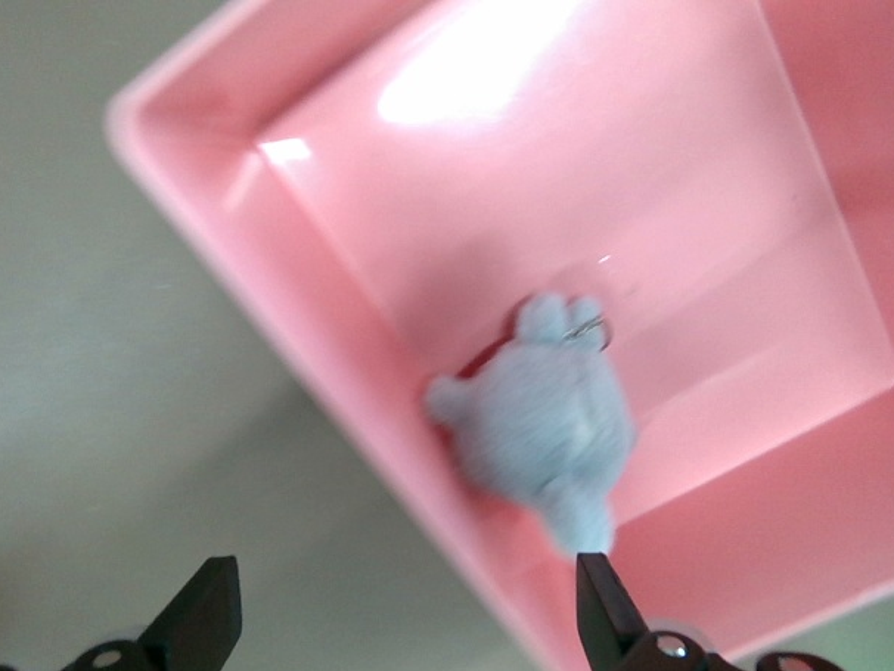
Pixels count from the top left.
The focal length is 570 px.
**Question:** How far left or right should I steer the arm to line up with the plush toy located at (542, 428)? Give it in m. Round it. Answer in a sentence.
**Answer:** Measured left/right from the fingertips, the plush toy located at (542, 428) sits 0.05 m right.

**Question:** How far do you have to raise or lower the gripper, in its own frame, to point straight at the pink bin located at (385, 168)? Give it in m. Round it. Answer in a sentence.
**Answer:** The up/down offset of the pink bin located at (385, 168) from the tool axis, in gripper coordinates, is 0.14 m up.

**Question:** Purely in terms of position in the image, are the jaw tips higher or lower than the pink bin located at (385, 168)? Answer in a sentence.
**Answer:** The jaw tips are lower in the image.

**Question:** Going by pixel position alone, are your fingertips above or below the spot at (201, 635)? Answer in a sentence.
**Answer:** In the camera image, the fingertips are above the spot at (201, 635).

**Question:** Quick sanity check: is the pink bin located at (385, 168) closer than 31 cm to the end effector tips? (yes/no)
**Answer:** Yes

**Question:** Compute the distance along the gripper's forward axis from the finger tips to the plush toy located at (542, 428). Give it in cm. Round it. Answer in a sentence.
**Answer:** Looking down the gripper's axis, the fingertips are behind the plush toy located at (542, 428) by 9 cm.

